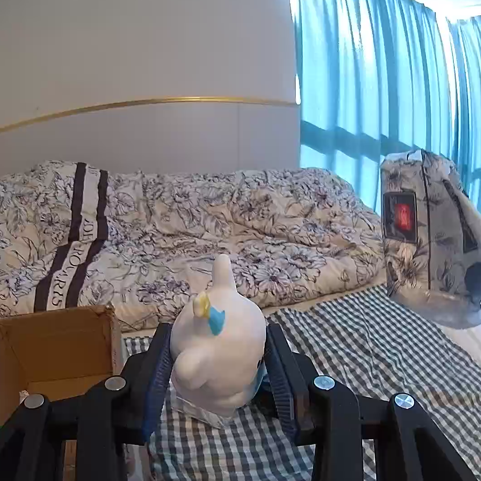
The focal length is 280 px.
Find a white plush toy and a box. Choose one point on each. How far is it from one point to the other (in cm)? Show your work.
White plush toy: pixel (219, 330), depth ≈ 9.0 cm
Box: pixel (56, 353), depth ≈ 40.3 cm
Offset in the image plane ≈ 30.9 cm
Depth offset = 40.3 − 9.0 = 31.3 cm
Distance = √(offset in the image plane² + depth offset²) = √(30.9² + 31.3²) = 44.0 cm
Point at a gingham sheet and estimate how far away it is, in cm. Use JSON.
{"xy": [240, 479], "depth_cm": 27.2}
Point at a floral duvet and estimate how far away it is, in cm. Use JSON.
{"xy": [56, 235], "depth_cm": 74.7}
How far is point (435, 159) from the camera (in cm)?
13.9
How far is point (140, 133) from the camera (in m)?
1.162
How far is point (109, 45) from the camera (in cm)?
95.6
